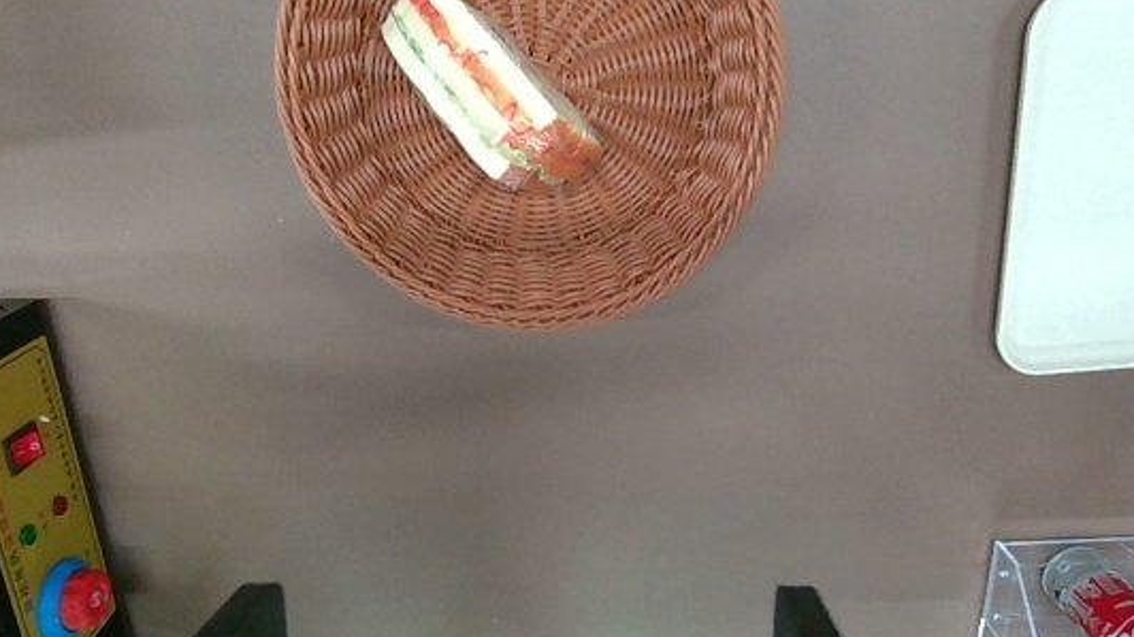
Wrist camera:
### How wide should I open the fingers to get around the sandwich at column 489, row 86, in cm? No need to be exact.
5 cm.

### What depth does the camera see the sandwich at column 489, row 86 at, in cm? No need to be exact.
43 cm.

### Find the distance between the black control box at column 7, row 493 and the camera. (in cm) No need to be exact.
52 cm.

